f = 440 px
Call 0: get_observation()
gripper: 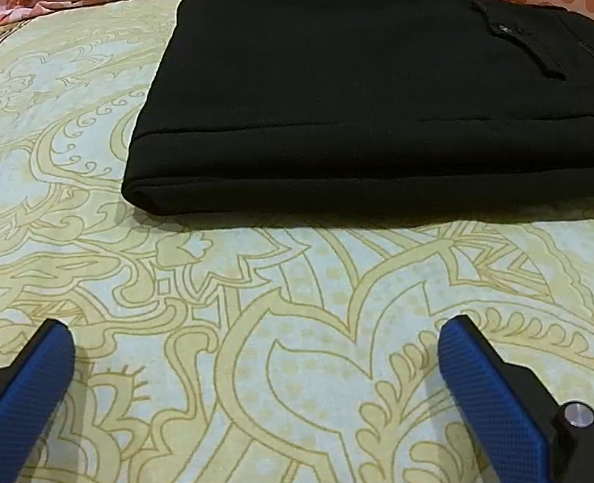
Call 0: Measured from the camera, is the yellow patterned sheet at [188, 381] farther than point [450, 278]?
Nope
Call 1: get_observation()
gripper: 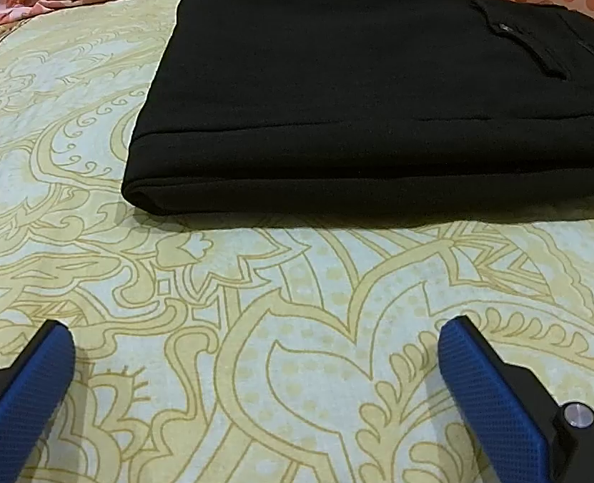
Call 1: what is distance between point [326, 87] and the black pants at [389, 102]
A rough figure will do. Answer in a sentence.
The distance from point [326, 87] to the black pants at [389, 102] is 3 cm.
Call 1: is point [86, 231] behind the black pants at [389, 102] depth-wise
Nope
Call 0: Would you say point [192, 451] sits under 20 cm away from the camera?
Yep
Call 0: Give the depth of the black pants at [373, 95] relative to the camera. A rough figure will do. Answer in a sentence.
In camera coordinates, the black pants at [373, 95] has a depth of 18 cm.
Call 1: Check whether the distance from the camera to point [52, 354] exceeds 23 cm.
Nope
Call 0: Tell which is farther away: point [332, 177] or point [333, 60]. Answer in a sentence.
Between point [333, 60] and point [332, 177], the one that lies farther from the camera is point [333, 60].
